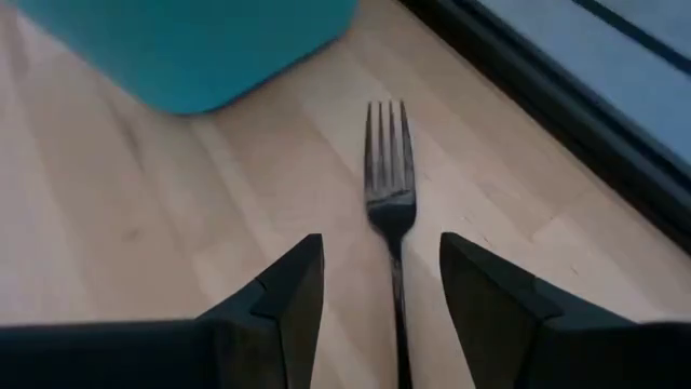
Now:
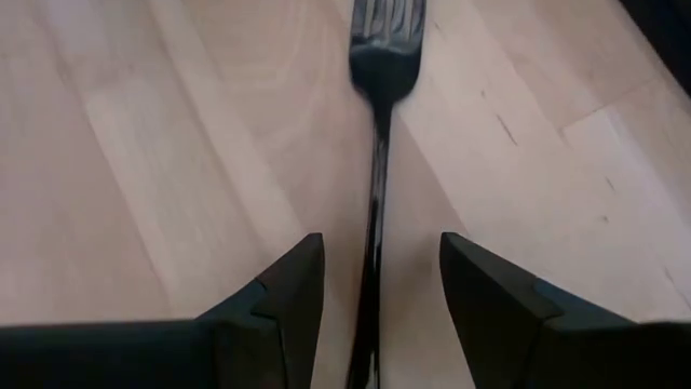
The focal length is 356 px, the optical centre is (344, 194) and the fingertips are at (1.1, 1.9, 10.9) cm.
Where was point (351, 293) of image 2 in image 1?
[389, 371]
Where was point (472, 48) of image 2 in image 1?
[453, 187]
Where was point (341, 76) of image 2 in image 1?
[363, 222]
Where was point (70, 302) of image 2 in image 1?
out of view
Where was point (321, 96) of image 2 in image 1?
[350, 239]
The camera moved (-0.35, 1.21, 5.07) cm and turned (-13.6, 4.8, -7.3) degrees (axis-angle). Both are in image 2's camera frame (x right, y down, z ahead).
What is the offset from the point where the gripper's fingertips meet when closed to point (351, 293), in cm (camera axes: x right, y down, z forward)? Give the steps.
Same point in image 1: (389, 371)
Lens distortion: small, but the shift is too small to rely on once the turn is undone
Depth by eye ≈ 10.9 cm
Right of the camera = (x - centre x) · depth / focal length = (351 - 344) · 10.9 / 356 = 0.2 cm
Down from the camera = (y - centre y) · depth / focal length = (293 - 194) · 10.9 / 356 = 3.0 cm
Offset = (right, down, depth) - fingertips = (0.2, 3.0, 10.9) - (1.1, 1.9, 10.9) = (-0.9, 1.1, 0.0) cm
Is that point where the fingertips would close? maybe
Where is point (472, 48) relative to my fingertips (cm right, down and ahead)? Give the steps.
Same point in image 1: (453, 187)
Lens distortion: small
Corrected for the turn = (453, 187) rotated by (13.6, -4.8, 7.3) degrees = (429, 114)
Parallax in y = 114 - 48 = 66 px
Pixels from centre = 114 - 194 = -80 px
Depth = (focal length · move down - pixels from centre · move ahead) / parallax = (356 · 1.21 - (-80) · 5.07) / 66 = (430.76 - (-405.6)) / 66 = 836.36 / 66 = 12.7 cm
Right of the camera = (x - centre x) · depth / focal length = (472 - 344) · 12.7 / 356 = 4.6 cm
Down from the camera = (y - centre y) · depth / focal length = (48 - 194) · 12.7 / 356 = -5.2 cm
Offset = (right, down, depth) - fingertips = (4.6, -5.2, 12.7) - (1.1, 1.9, 10.9) = (3.5, -7.1, 1.8) cm
Is that point where the fingertips would close? no
